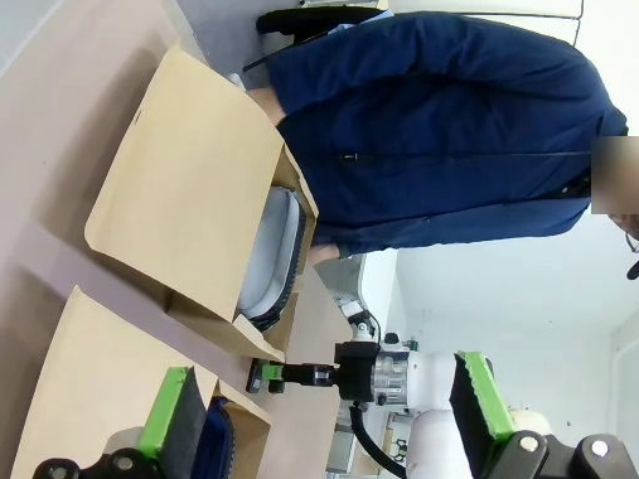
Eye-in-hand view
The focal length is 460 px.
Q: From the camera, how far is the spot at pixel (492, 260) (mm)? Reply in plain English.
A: The range from the camera to the spot at pixel (492, 260) is 3469 mm.
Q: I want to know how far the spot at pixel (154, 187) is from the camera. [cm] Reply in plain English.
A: From the viewpoint of this photo, the spot at pixel (154, 187) is 38.9 cm away.
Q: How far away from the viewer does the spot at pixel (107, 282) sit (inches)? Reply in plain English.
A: The camera sees the spot at pixel (107, 282) at a depth of 16.0 in.
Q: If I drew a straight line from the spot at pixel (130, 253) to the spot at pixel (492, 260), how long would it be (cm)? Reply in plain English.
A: The distance of the spot at pixel (130, 253) from the spot at pixel (492, 260) is about 346.7 cm.
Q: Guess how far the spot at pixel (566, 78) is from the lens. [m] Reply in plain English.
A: The spot at pixel (566, 78) has a depth from the camera of 0.614 m.
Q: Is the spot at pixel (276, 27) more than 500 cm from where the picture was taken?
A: No
